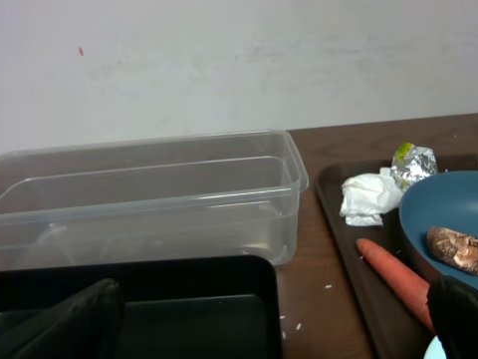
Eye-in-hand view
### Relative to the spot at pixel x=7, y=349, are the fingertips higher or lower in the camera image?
The fingertips are higher in the camera image.

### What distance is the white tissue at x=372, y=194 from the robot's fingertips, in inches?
It's 12.8 inches.

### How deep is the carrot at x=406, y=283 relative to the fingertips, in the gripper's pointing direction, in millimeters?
Roughly 136 millimeters.

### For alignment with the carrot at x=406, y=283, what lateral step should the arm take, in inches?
Approximately 4.3 inches right.

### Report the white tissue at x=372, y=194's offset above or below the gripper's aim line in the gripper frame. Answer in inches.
It's 4.7 inches down.

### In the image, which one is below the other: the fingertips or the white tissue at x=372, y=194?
The fingertips appear below the white tissue at x=372, y=194 in the image.

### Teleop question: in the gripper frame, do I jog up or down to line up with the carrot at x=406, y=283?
You'd move down.

